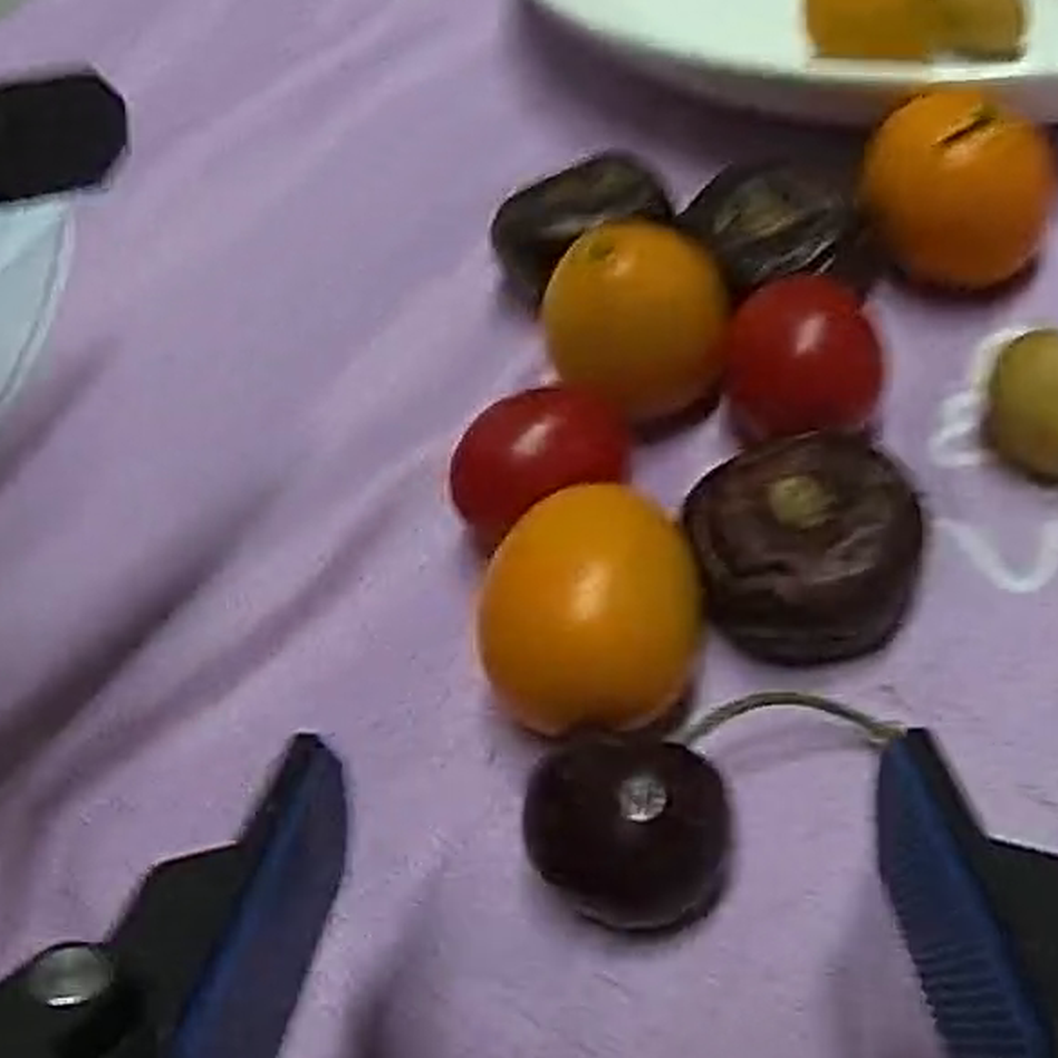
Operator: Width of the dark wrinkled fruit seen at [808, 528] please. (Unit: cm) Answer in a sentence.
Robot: The estimated width of the dark wrinkled fruit seen at [808, 528] is 3.7 cm.
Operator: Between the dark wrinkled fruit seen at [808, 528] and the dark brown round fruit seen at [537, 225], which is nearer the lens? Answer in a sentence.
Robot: For the dark brown round fruit seen at [537, 225] versus the dark wrinkled fruit seen at [808, 528], closer to the camera is the dark wrinkled fruit.
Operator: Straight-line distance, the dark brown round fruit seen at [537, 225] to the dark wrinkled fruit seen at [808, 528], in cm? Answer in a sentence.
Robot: The dark wrinkled fruit seen at [808, 528] lies at a distance from the dark brown round fruit seen at [537, 225] of about 9.7 cm.
